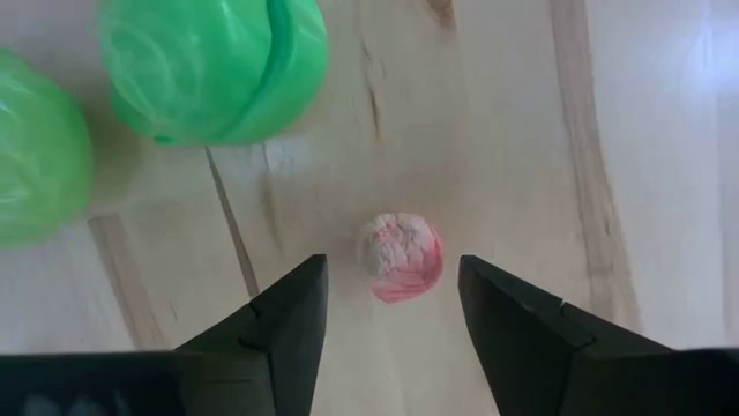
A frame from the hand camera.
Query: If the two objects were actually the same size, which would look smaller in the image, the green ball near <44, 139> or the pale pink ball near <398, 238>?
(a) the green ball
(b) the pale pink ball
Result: (b) the pale pink ball
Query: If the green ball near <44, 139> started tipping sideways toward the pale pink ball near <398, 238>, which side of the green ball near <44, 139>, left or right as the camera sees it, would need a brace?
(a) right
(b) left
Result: (a) right
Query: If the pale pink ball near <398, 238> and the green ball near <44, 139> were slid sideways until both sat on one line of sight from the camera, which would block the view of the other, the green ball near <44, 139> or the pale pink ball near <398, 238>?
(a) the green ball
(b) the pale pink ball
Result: (a) the green ball
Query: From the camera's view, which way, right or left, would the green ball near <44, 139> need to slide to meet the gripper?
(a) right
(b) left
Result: (a) right
